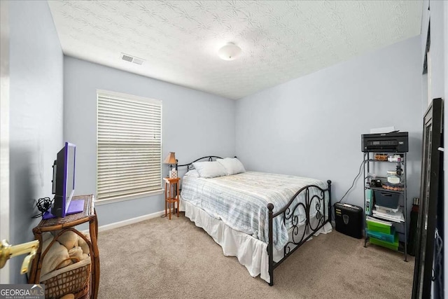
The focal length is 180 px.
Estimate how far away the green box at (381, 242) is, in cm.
212.3
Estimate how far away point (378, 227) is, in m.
2.111
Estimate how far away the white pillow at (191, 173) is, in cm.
344.3
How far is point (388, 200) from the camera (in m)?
2.121
